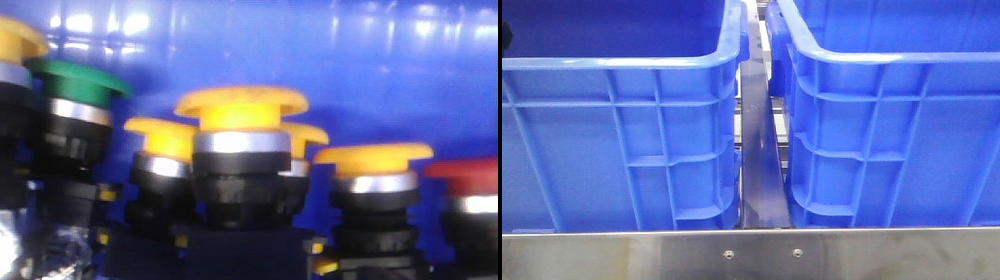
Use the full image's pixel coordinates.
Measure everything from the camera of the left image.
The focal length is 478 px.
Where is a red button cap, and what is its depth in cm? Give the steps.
Pixel: (472, 170)
Edge pixels: (464, 160), (466, 195)
Size in pixels = √((466 − 464)² + (195 − 160)²) = 35 px
Physical size ≈ 1.2 cm
Distance = focal length × physical size ÷ size in pixels = 478 × 1.2 ÷ 35 = 16.4 cm
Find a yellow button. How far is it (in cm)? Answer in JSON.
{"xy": [240, 101], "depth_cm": 13.0}
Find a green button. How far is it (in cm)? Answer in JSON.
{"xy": [81, 82], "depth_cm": 15.7}
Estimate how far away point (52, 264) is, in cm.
15.9
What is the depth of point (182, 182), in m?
0.158
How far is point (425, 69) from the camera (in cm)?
18.7
